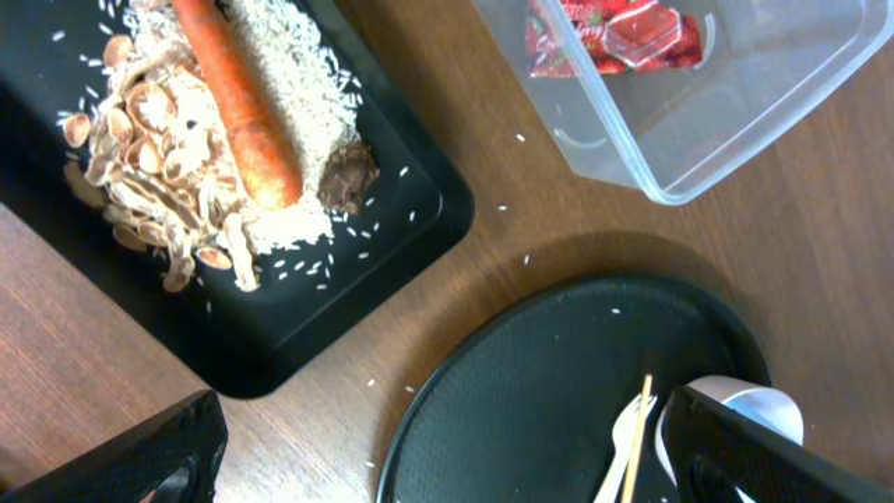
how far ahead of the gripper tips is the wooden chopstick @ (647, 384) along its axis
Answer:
22.3 centimetres
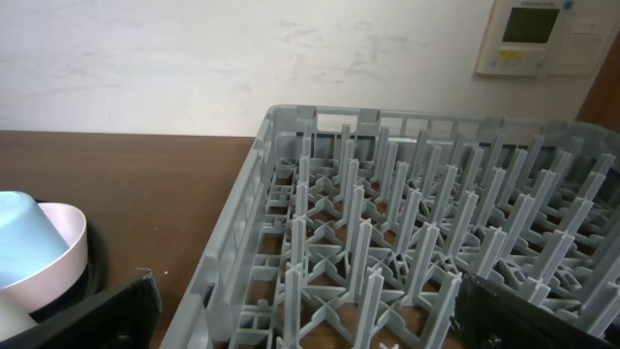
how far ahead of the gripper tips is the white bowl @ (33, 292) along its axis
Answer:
12.1 centimetres
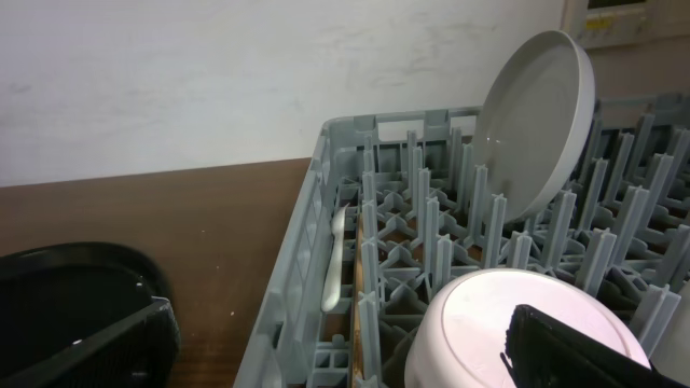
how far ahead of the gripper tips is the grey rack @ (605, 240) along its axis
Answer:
12.7 centimetres
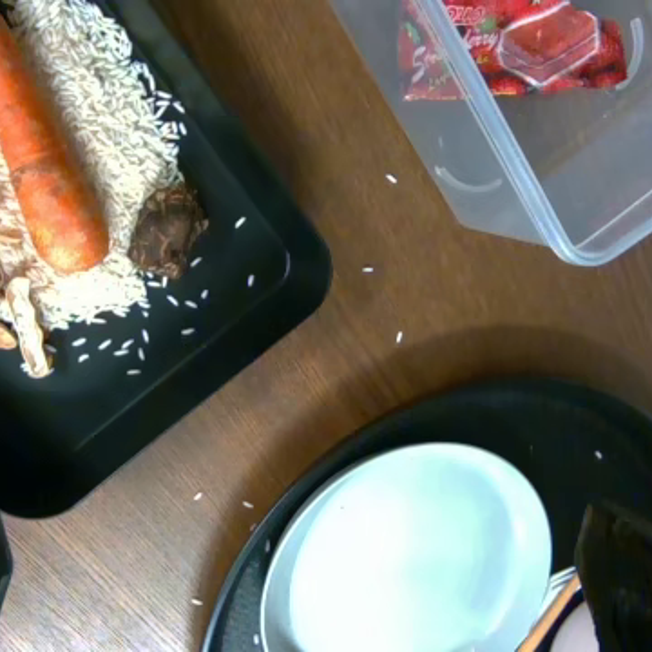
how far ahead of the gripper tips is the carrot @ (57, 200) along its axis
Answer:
16.7 centimetres
